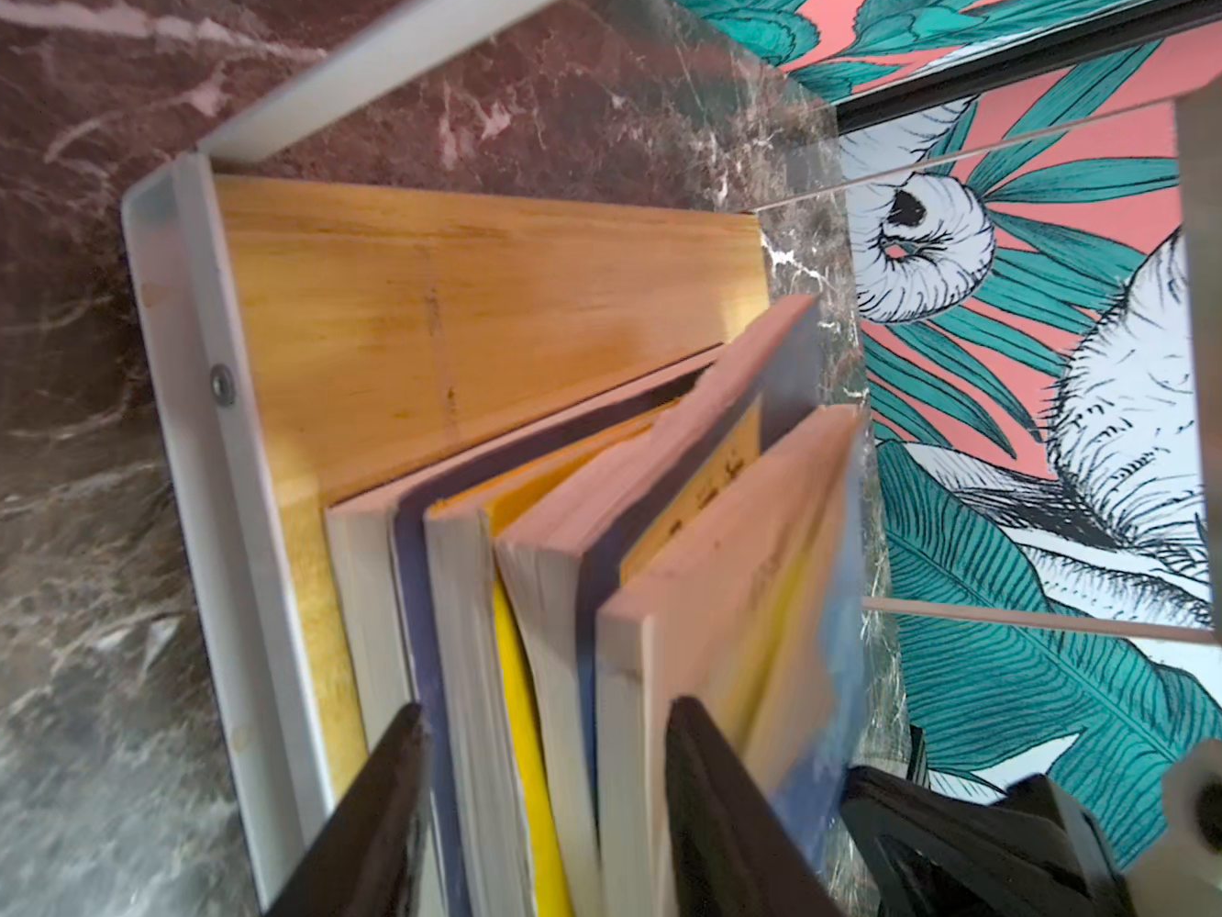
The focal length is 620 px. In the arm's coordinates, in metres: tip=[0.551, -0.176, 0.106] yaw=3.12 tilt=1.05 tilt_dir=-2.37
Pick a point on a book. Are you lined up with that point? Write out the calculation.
Book: at (650, 483)
Going straight down, the gripper lands at: (470, 717)
Gap right in the image ≈ 0.028 m
Gap up in the image ≈ 0.037 m
Image right, in the arm's axes = (cos(yaw), sin(yaw)) = (cos(3.12), sin(3.12)) = (-1.000, 0.022)
Image up, in the arm's axes = (-sin(yaw), cos(yaw)) = (-0.022, -1.000)
Move = gap right × image right + gap up × image up = 0.028 × (-1.000, 0.022) + 0.037 × (-0.022, -1.000) = (-0.029, -0.036) m
New position = tip + move = (0.551, -0.176) + (-0.029, -0.036) = (0.522, -0.212) m
Distance to move = √((-0.029)² + (-0.036)²) = 0.046 m
Lined up (within 0.02 m)? 0.046 ≥ 0.02, so no
